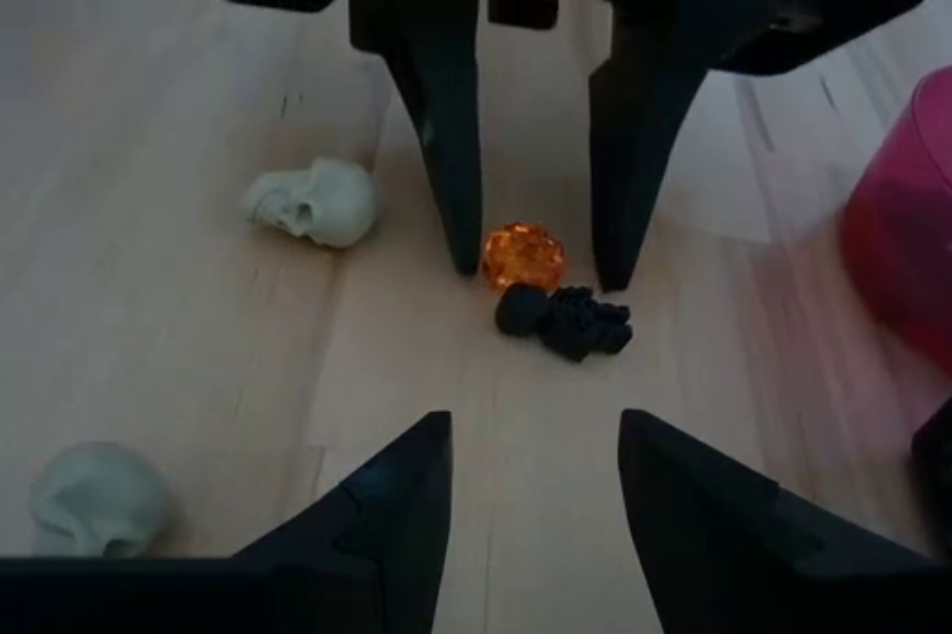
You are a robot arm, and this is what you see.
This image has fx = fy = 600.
Operator: Ignoring left-right and up-down, how far ahead of the fingers along the gripper's pointing direction is the pink bowl near x=941, y=274? Use cm. Just the number.
Robot: 7
Operator: For the tool to point directly at the pale skull near x=317, y=203, does it move up or down in the camera picture?
Robot: up
Operator: What move in the plane perpendicular to the gripper's axis makes the tool tip face the pink bowl near x=941, y=274 head-on? Use cm. Just the number. Positive means left and down.
Robot: -12, -1
Operator: Going 9 cm along the direction the fingers point: short of the pale skull near x=317, y=203 still? (Y/N)
Robot: N
Operator: Identify whether the pale skull near x=317, y=203 is left or right of the gripper in the image.
Robot: left
